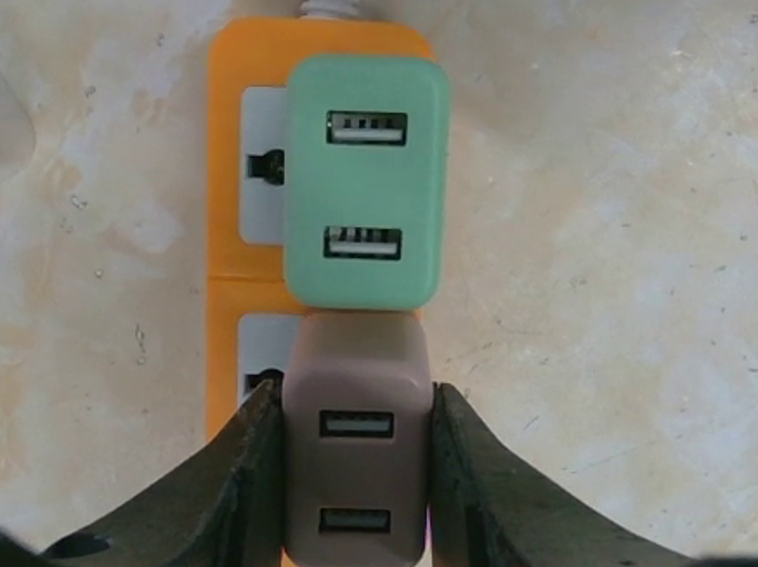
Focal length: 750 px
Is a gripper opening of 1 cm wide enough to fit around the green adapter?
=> no
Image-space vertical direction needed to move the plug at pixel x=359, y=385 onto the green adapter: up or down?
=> up
